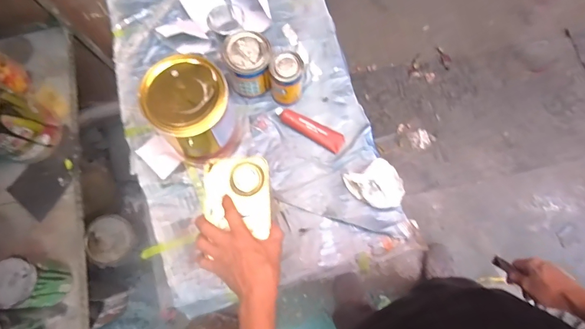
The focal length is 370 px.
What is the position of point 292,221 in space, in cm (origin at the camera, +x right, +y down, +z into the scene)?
(-0.1, 12.8, 82.8)

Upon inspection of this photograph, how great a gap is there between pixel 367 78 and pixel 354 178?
84.7 centimetres

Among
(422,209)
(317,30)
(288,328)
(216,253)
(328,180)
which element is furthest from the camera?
(422,209)

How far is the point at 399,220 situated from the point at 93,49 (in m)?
1.072

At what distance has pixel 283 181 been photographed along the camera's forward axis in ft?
2.748

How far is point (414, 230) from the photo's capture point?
2.591ft

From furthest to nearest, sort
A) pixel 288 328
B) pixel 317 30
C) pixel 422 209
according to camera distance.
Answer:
pixel 422 209 → pixel 288 328 → pixel 317 30

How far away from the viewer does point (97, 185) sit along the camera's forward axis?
1330mm

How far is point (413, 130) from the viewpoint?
1477 mm

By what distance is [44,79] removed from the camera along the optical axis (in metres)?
1.002

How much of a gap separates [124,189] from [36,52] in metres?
0.554

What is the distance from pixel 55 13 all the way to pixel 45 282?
689 millimetres

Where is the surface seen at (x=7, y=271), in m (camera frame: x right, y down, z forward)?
(-0.600, 0.226, 0.784)

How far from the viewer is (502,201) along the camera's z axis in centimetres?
138.6

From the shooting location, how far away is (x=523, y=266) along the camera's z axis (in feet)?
2.135

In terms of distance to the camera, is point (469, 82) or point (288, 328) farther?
point (469, 82)

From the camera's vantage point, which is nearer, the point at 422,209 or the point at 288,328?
the point at 288,328

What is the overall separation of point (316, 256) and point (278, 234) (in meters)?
0.278

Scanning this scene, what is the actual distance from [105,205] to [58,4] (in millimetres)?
673

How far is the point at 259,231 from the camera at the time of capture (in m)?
0.607

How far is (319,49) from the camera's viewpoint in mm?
928

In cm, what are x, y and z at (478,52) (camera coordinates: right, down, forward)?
(79.5, -48.0, 158.6)

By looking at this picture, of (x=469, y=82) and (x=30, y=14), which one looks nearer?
(x=30, y=14)
